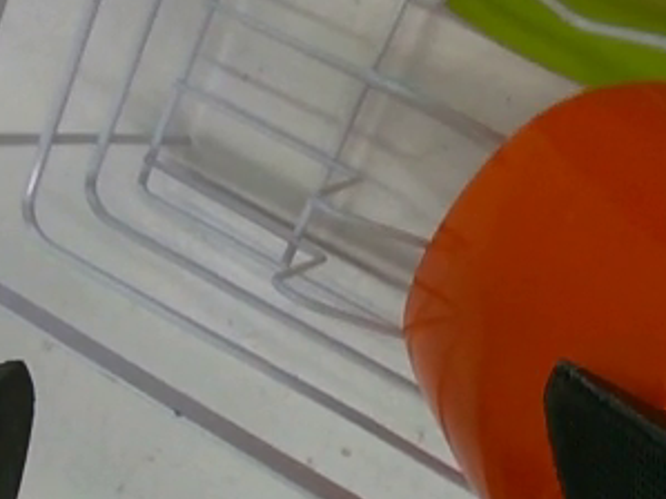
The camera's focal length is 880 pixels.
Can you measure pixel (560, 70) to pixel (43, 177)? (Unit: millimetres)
Around 205 mm.
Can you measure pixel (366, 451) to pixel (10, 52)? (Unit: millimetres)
Around 212 mm.
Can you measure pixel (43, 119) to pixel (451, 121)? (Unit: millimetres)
Around 165 mm.
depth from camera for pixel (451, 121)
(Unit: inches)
Around 12 in.
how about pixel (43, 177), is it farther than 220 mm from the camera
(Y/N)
Y.
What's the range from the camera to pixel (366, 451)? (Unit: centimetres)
Around 33 cm.
